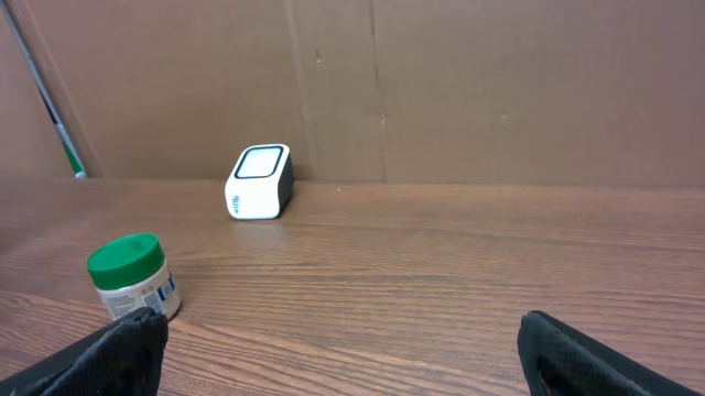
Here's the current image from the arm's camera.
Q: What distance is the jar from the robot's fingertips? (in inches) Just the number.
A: 12.8
